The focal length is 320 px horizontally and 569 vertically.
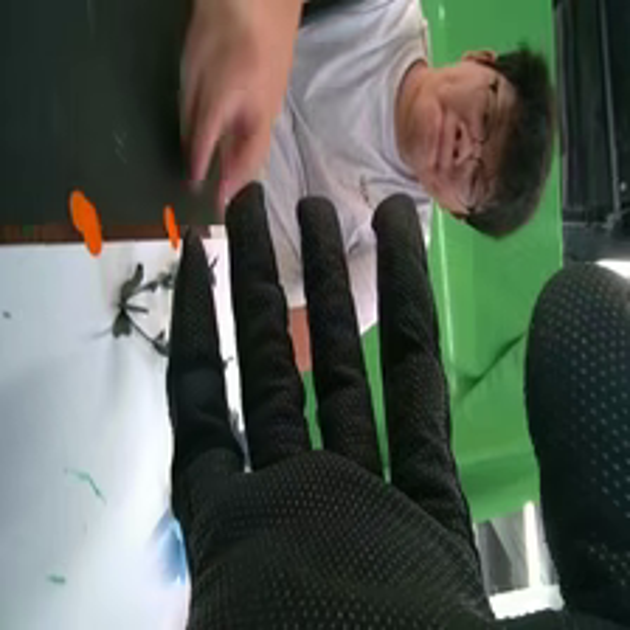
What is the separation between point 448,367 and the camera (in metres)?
1.380

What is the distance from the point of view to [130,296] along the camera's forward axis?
202mm

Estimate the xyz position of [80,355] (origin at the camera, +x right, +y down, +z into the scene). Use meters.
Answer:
(-0.123, 0.012, 0.163)

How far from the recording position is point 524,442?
132.9cm

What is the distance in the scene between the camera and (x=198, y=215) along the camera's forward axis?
300 millimetres

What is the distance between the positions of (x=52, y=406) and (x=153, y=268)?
9.2cm

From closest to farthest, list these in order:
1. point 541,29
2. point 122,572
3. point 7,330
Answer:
point 7,330
point 122,572
point 541,29

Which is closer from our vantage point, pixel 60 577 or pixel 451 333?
pixel 60 577

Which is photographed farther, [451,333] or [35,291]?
[451,333]

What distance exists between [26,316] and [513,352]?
153.2cm

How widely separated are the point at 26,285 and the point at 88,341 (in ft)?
0.108

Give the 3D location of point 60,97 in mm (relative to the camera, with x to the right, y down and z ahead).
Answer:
(-136, -64, 166)

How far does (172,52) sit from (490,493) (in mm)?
1485

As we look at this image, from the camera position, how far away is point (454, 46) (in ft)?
4.449

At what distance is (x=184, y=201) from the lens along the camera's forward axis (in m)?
0.279

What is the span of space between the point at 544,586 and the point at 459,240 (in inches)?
97.71

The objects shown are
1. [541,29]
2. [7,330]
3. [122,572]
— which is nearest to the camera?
[7,330]

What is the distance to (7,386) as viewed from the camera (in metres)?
0.129

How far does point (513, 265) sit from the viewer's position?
135.8 centimetres

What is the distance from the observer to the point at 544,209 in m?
1.339

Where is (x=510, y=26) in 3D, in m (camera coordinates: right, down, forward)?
(0.807, -0.675, 1.320)

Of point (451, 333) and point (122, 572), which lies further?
point (451, 333)

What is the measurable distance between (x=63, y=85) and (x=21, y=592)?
139mm
